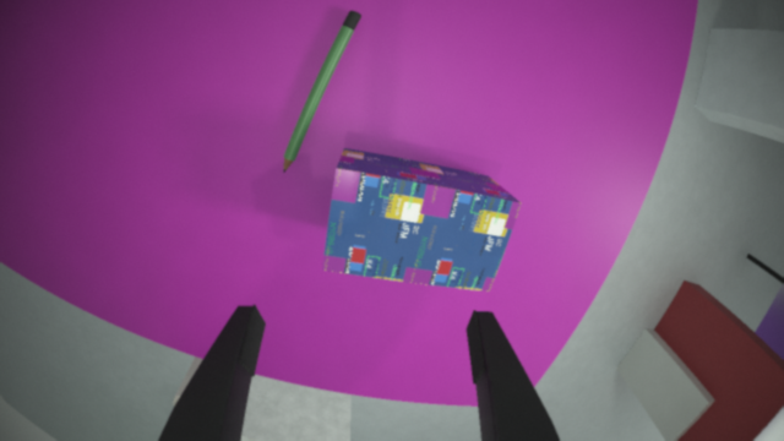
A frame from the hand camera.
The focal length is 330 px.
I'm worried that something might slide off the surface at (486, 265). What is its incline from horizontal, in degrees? 0
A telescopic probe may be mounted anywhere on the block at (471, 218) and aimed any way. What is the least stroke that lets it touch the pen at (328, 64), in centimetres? 3.2
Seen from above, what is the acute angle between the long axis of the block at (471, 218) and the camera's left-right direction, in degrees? 11
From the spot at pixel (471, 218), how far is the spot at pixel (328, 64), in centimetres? 15.0
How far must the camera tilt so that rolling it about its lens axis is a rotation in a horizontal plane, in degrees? 23
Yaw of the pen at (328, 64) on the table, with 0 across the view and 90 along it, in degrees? 64
